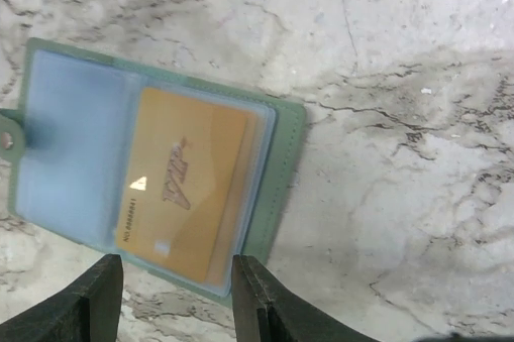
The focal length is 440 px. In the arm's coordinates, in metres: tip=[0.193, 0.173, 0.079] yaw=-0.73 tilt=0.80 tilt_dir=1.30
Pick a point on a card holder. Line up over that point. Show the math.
Card holder: at (139, 146)
Where the gripper would land: (236, 227)
Offset right in the picture ~ -0.051 m
Offset up in the picture ~ 0.036 m
Picture right, in the arm's axes = (cos(yaw), sin(yaw)) = (cos(-0.73), sin(-0.73)) = (0.745, -0.667)
Picture up, in the arm's axes = (-sin(yaw), cos(yaw)) = (0.667, 0.745)
Move = offset right * picture right + offset up * picture up = -0.051 * (0.745, -0.667) + 0.036 * (0.667, 0.745) = (-0.014, 0.061) m
Goal = tip + move = (0.193, 0.173) + (-0.014, 0.061) = (0.179, 0.234) m
Distance to move = sqrt((-0.014)**2 + 0.061**2) = 0.063 m
Lined up already (within 0.02 m)? 0.063 >= 0.02, so no
